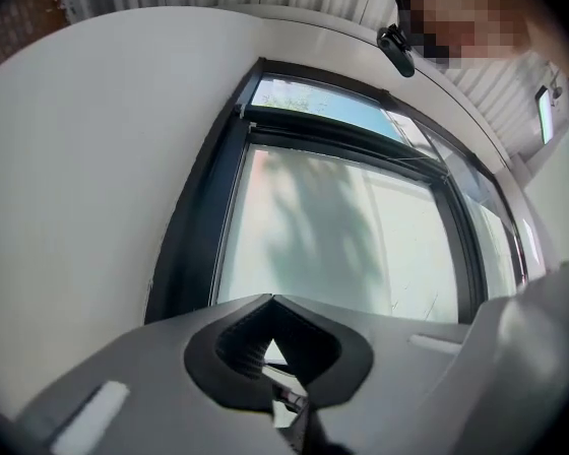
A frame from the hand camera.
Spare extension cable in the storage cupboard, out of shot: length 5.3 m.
Camera-to-pane @ (x=338, y=234) range? 385 mm
Please report the distance between the lens and point (x=293, y=88). 714 mm
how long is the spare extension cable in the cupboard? 5.3 m
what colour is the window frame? The window frame is black or very dark grey.
Point (x=249, y=125) and point (x=248, y=96): which is further from the camera? point (x=248, y=96)
depth of point (x=322, y=212) 400 mm
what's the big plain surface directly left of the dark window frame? A smooth white wall is directly left of the window frame.
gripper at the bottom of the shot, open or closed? Looks closed, tips together
